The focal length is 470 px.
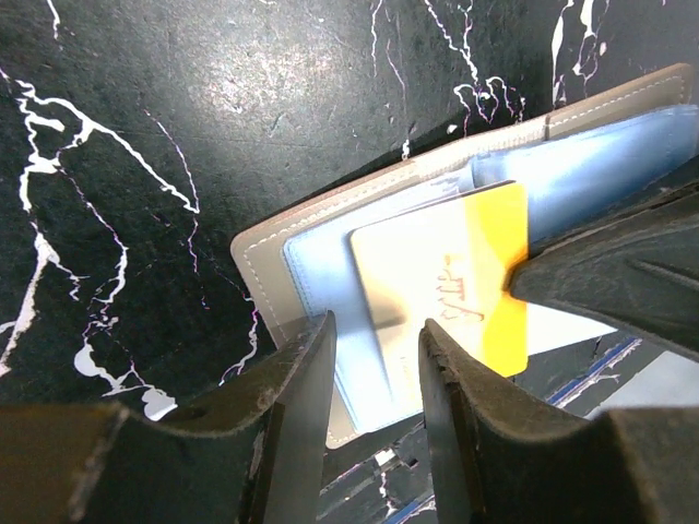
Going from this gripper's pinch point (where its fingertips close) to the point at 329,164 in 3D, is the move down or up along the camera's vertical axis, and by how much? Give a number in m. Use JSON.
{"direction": "up", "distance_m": 0.046}

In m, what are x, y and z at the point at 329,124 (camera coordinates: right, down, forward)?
(-0.005, -0.036, 0.125)

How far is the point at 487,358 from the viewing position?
17.2 cm

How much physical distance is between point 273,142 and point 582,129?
102mm

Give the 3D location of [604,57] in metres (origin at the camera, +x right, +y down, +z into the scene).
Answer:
(0.094, -0.076, 0.167)

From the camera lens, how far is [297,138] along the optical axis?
122 millimetres

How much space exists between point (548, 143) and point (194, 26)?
104 millimetres

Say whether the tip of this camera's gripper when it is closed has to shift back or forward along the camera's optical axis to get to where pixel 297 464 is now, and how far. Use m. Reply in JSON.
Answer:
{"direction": "back", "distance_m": 0.061}

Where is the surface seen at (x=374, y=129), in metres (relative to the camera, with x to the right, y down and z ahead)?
(0.007, -0.037, 0.133)

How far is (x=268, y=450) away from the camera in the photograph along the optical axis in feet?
0.22

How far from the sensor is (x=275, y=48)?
0.358 ft

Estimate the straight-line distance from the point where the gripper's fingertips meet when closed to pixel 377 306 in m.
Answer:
0.006

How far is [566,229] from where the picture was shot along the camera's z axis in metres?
0.15

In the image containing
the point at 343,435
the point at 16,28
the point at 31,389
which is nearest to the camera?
the point at 16,28

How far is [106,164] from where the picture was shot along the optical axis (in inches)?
4.05

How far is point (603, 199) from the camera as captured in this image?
0.15 m

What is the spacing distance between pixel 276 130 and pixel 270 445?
7.8 cm

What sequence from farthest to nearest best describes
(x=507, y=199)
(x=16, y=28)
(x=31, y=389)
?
(x=507, y=199), (x=31, y=389), (x=16, y=28)

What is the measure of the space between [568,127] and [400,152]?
0.06 metres

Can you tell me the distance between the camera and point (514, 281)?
0.15m

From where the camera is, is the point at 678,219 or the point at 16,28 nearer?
the point at 16,28

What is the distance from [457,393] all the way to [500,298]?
8.3cm

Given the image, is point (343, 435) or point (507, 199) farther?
point (343, 435)

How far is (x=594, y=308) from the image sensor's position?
14.9 centimetres

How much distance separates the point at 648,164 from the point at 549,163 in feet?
0.11

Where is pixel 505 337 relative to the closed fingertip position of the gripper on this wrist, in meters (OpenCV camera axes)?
(0.049, 0.009, 0.020)

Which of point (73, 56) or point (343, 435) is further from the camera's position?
point (343, 435)
